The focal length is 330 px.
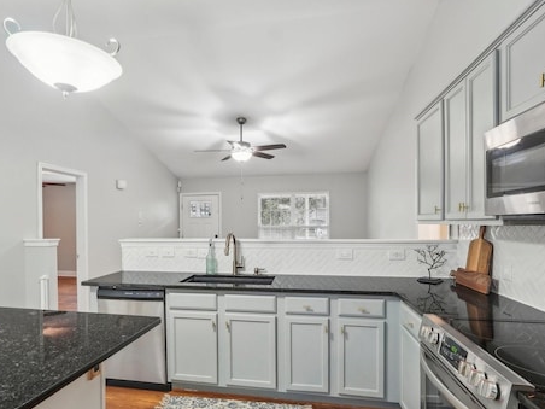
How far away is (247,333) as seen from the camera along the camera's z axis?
2.45 metres

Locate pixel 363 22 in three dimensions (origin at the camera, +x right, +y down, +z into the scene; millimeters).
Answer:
(767, -1582, 3073)

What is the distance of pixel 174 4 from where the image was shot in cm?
252

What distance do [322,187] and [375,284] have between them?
443 centimetres

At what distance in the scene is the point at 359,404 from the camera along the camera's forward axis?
2427 mm

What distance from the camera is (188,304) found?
2.49 meters

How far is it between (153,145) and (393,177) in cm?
370

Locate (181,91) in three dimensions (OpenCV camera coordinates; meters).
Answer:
(-1.11, -1.35, 3.88)

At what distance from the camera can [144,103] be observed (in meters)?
4.12

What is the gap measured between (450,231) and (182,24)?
2905 mm

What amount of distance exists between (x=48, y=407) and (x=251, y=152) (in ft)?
10.7

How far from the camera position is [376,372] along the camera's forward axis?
2.36 m

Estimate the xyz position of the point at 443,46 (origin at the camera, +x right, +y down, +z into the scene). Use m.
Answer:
(1.36, -1.28, 2.93)

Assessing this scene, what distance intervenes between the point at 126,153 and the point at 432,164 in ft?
13.1

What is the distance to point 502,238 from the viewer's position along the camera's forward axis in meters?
2.21

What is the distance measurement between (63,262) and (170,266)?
18.4 ft

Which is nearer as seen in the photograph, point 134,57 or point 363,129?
point 134,57

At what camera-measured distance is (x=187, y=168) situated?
21.0ft

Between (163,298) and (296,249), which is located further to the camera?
(296,249)

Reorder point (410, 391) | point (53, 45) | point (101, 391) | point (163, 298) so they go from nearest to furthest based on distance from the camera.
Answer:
point (53, 45) < point (101, 391) < point (410, 391) < point (163, 298)

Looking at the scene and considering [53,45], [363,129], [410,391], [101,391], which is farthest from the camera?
[363,129]

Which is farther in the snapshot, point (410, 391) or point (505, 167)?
point (410, 391)

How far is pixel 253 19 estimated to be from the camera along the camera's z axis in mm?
2863
